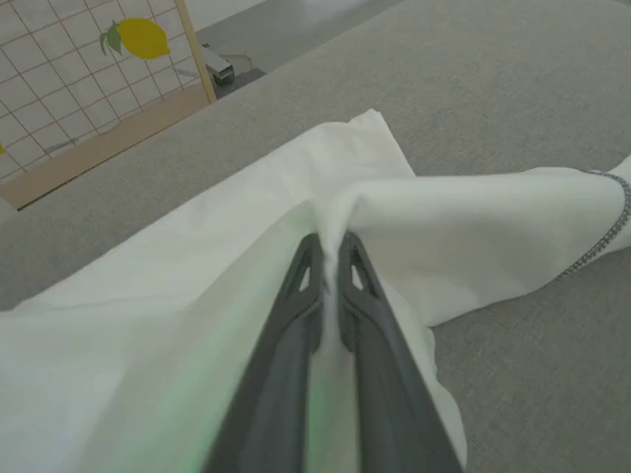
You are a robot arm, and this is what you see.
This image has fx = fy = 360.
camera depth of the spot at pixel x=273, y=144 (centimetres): 26.9
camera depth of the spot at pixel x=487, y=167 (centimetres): 24.0
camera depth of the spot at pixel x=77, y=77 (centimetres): 62.8
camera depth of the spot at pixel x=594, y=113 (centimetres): 26.7
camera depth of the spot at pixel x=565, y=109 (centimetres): 27.0
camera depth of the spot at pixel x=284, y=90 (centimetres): 31.2
